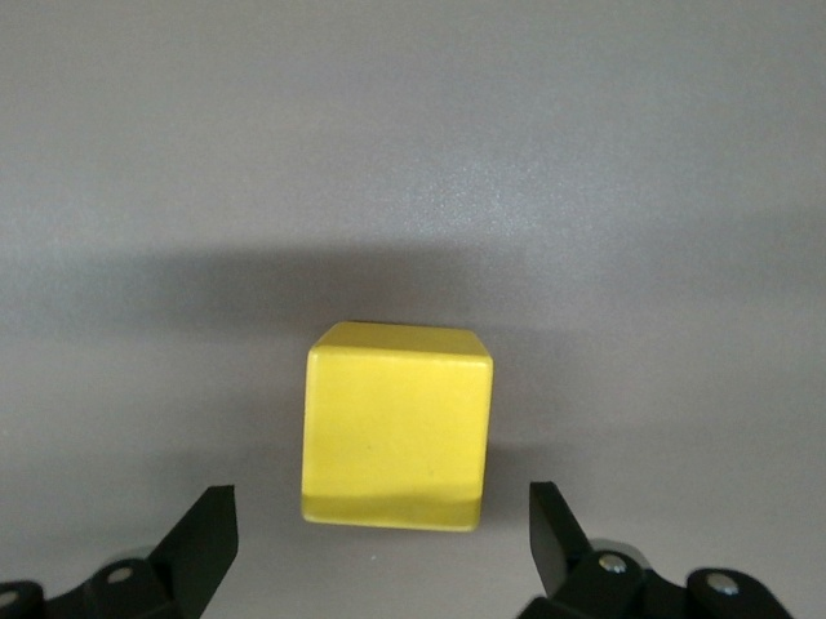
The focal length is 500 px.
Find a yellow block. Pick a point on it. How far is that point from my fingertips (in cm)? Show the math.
Where the fingertips would meet: pixel (383, 493), depth ≈ 16.4 cm
Yellow block: pixel (396, 412), depth ≈ 13.3 cm
Forward = object depth − fingertip depth = 13.3 − 16.4 = -3.1 cm
Right of the fingertips ≈ 0.6 cm
Down from the fingertips ≈ -3.3 cm
Total distance = √(forward² + right² + down²) = √((-3.1)² + 0.6² + (-3.3)²) = 4.6 cm
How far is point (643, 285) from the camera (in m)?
0.176
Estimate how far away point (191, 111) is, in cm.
16.7
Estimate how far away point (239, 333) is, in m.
0.177
